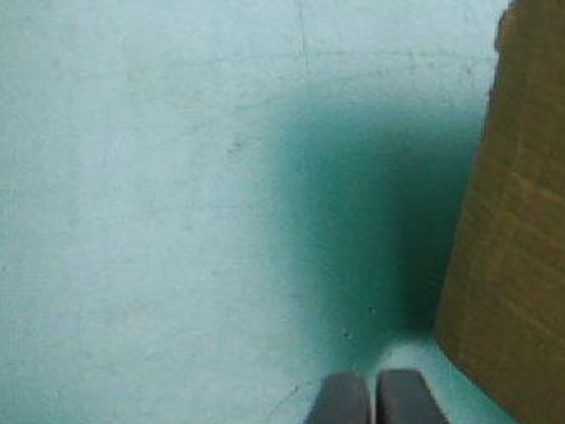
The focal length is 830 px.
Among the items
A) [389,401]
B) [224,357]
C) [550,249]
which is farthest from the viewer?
[224,357]

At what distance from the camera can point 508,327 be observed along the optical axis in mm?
261

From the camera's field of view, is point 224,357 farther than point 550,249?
Yes

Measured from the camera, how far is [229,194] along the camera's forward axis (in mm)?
301

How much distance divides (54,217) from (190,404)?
0.075 meters

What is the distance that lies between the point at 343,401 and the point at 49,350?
0.184m

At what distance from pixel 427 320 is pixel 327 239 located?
5.1 cm

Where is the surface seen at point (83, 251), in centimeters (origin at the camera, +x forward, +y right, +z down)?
(28.0, -6.4, 1.3)

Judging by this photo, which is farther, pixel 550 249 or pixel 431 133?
pixel 431 133

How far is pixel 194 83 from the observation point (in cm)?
30.7

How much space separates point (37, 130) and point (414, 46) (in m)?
0.153

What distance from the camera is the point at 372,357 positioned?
305 mm

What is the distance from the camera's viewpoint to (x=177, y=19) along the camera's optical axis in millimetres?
311

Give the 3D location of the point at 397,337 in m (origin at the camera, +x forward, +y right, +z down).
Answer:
(0.310, 0.043, 0.047)

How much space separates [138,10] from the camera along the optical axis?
0.306 metres

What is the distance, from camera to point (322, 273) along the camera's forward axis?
306mm

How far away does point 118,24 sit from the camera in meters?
0.303

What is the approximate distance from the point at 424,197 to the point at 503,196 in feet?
0.264

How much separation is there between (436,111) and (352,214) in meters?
0.061

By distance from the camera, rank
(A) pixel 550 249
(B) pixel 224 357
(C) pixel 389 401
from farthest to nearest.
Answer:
(B) pixel 224 357 > (A) pixel 550 249 > (C) pixel 389 401

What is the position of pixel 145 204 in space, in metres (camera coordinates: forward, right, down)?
(0.290, -0.046, -0.003)

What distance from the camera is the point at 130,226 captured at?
28.7cm
